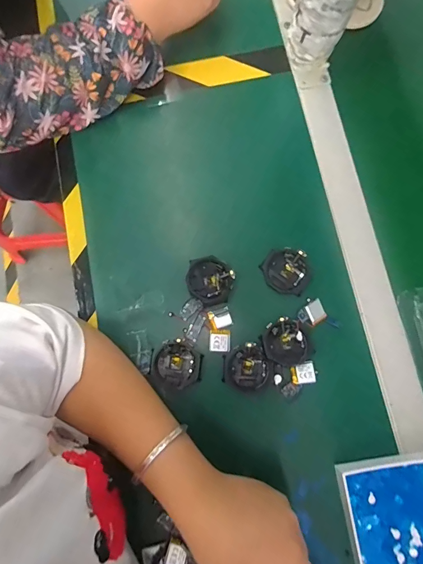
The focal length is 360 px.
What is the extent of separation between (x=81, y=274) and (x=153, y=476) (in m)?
0.220

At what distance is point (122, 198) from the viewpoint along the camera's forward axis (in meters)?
0.425

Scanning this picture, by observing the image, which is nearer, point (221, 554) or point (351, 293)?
point (221, 554)

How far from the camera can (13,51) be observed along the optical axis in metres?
0.367

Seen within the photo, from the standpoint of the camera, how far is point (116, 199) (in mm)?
424

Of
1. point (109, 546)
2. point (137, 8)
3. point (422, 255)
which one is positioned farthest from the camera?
point (422, 255)

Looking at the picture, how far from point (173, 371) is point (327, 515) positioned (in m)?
0.207

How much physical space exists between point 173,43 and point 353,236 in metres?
0.455

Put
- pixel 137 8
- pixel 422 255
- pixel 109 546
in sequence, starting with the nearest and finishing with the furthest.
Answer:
1. pixel 109 546
2. pixel 137 8
3. pixel 422 255

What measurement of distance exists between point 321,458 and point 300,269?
0.637 feet

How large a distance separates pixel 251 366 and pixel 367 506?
17.1 centimetres

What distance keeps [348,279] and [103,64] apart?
0.356 metres

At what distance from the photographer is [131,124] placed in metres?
0.434

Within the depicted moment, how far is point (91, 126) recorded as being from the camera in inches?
16.85

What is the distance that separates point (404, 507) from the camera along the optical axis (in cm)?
34.6

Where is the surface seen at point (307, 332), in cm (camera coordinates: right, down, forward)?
(10.2, 5.3, 37.7)

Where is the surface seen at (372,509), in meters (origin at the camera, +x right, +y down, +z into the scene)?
(0.156, 0.220, 0.345)

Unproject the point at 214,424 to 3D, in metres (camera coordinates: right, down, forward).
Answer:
(0.003, 0.145, 0.363)

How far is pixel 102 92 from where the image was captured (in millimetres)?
407

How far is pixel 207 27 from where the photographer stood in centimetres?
58.2

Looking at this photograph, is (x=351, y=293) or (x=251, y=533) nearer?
(x=251, y=533)

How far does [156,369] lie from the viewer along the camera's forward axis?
0.377m
